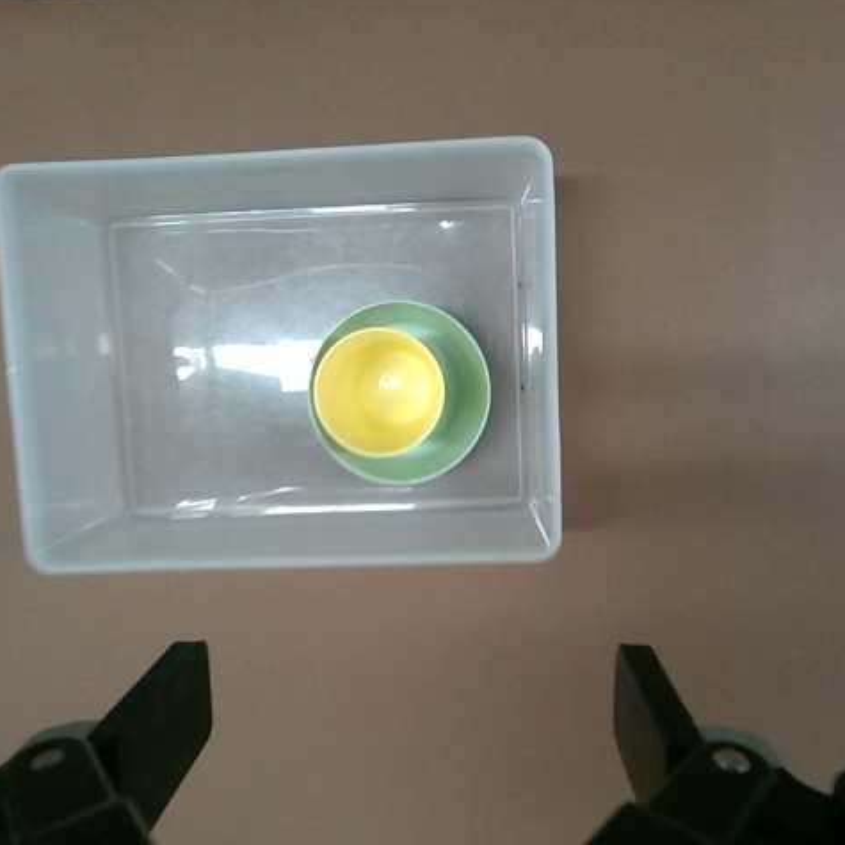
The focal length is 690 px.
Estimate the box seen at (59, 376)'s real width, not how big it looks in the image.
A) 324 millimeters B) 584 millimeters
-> A)
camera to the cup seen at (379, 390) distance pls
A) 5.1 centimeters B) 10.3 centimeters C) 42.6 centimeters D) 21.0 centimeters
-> C)
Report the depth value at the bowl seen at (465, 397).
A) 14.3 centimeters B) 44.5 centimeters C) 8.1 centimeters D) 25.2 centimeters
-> B)
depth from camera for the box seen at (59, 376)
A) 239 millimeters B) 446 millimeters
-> B)
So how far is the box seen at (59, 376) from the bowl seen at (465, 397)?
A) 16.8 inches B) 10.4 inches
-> B)
